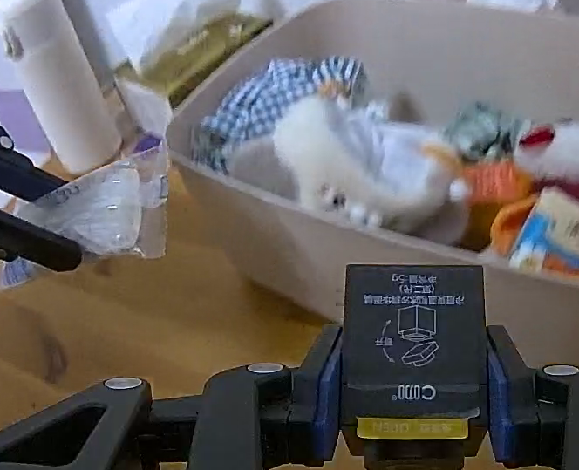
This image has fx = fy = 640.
Could you check if point (562,328) is closer to the camera than 40 centimeters? -> Yes
Depth to point (565,296), please. Use cm. Just the number. -> 23.8
Based on this photo, what's the distance between point (565,296) and point (433,441) (cm)? Just the number. -> 14.4
Determine whether point (203,224) is located at a distance greater than 30 centimeters from the camera. -> Yes
depth from camera for point (457,223)
Use cm. Just the number. -> 34.8
Can you tell how far point (39,45) is from the camera (cm)? Just the number. -> 51.0
How far is point (433,441) from where the picture was taken (cm)? Just the number. -> 12.0
